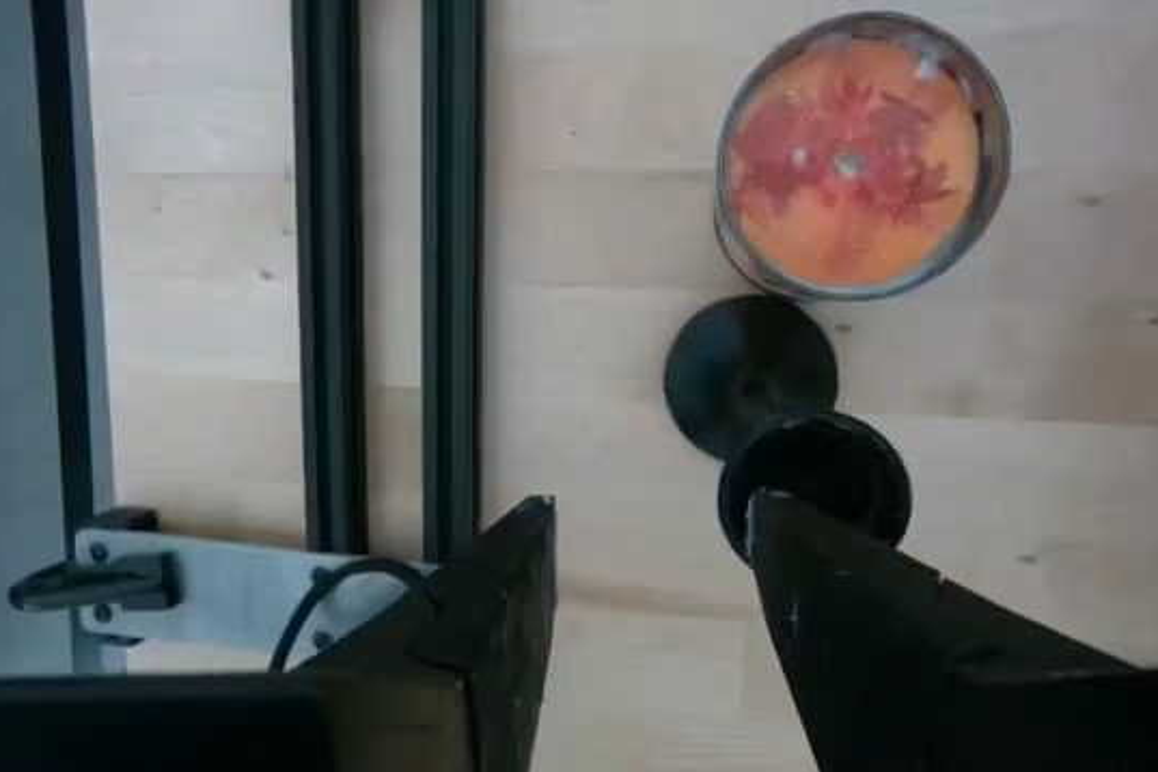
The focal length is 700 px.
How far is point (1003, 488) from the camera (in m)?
0.276
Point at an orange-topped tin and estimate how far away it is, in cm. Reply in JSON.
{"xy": [861, 171], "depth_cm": 20.5}
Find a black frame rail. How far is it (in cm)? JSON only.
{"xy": [339, 432], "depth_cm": 30.1}
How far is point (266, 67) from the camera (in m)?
0.288
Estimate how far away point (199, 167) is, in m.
0.301
